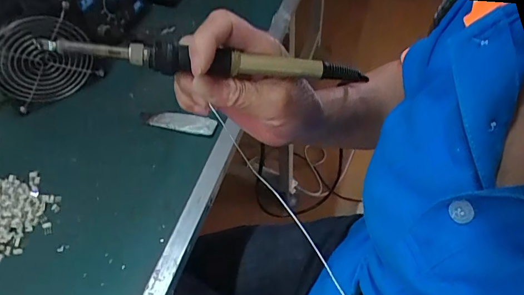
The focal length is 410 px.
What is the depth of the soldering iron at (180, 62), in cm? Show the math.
Edge pixels: (36, 46), (368, 79)
Real size parallel to the image plane ≈ 21.7 cm
Apparent size = √((368 − 36)² + (79 − 46)²) = 334 px
Distance = focal length × real size ÷ apparent size = 410 × 21.7 ÷ 334 = 26.6 cm
